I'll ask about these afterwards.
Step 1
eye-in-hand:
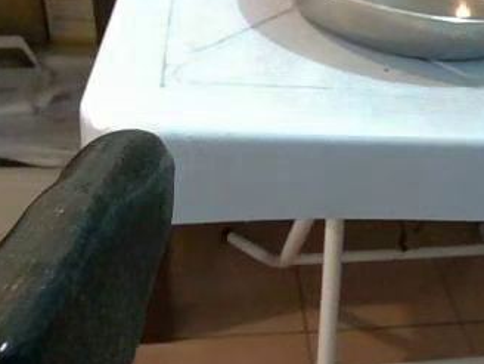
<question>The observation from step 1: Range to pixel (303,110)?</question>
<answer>about 0.237 m</answer>
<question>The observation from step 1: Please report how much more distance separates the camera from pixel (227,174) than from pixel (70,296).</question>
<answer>about 0.161 m</answer>
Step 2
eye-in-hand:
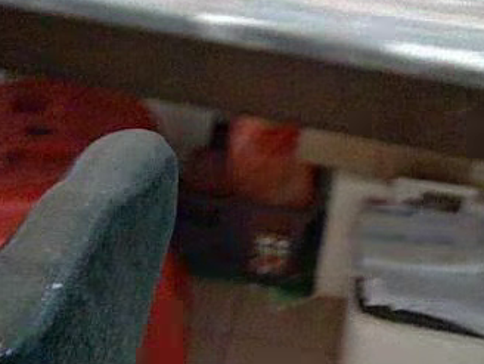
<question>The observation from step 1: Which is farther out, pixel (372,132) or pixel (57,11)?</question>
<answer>pixel (57,11)</answer>
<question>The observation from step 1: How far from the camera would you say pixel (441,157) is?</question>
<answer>about 0.226 m</answer>
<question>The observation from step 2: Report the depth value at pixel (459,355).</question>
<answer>about 0.876 m</answer>
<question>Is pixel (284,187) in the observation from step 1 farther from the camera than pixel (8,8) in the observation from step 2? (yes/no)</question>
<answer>no</answer>
